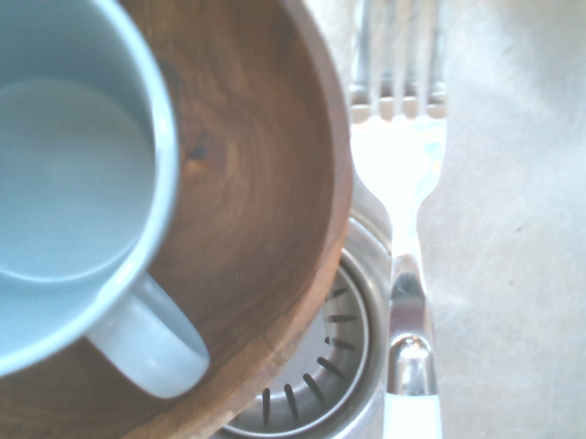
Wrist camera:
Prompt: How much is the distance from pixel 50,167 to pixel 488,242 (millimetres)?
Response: Best guess: 161 mm.

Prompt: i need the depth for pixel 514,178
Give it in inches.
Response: Roughly 8.5 in.

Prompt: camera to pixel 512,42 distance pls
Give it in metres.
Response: Approximately 0.217 m.

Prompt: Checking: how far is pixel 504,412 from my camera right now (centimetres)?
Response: Somewhere near 21.9 cm.

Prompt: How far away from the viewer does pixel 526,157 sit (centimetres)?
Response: Somewhere near 21.7 cm.

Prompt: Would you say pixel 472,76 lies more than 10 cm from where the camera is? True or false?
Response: True

